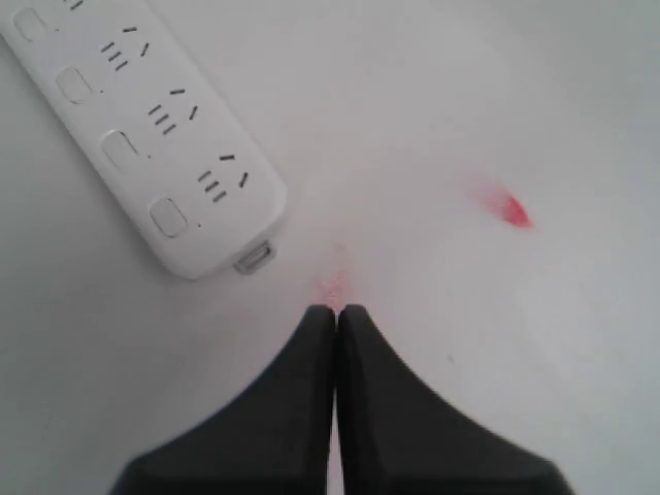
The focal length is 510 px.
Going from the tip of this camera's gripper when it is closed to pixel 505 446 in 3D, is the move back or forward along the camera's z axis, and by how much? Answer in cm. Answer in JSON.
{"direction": "back", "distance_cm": 5.8}

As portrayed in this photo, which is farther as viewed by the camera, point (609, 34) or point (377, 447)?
point (609, 34)

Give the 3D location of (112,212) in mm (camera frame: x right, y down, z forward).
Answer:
(-116, -8, 276)

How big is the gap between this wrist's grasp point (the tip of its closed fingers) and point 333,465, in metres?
0.16

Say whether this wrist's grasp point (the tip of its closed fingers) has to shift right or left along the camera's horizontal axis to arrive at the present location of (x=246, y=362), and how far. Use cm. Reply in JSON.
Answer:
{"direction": "left", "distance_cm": 4.3}

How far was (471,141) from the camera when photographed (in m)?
0.27

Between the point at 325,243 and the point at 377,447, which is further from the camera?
the point at 325,243

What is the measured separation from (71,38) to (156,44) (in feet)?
0.14

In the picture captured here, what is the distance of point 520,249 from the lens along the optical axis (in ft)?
0.86

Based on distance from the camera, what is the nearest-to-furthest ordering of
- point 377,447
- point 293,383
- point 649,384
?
point 377,447
point 293,383
point 649,384

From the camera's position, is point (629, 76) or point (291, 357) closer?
point (291, 357)

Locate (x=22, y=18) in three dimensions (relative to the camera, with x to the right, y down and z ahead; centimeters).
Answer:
(-16.0, -10.9, 26.7)

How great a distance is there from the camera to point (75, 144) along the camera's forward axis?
11.11 inches

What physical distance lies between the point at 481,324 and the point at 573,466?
3.09 inches

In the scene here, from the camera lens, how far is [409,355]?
258mm

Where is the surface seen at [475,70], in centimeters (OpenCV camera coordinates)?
(7.9, -8.4, 27.4)

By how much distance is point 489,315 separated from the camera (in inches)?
10.15

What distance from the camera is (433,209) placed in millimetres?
266

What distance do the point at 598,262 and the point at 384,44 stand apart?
159 mm

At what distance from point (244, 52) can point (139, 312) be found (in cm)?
15.3

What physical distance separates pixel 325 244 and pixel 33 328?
6.32 inches

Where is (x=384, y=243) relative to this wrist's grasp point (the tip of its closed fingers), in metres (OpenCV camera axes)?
(0.028, -0.025, 0.146)

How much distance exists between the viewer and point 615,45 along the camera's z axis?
27.1 centimetres

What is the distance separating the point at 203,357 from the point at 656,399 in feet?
0.74

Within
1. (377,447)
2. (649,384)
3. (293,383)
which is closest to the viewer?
(377,447)

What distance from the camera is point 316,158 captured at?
0.27 m

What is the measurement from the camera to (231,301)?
26.7 centimetres
